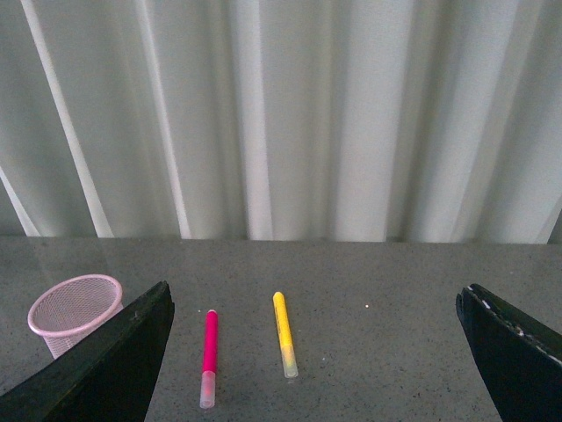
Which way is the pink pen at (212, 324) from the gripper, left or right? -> Left
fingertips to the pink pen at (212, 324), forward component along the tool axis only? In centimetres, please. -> Approximately 24.9 cm
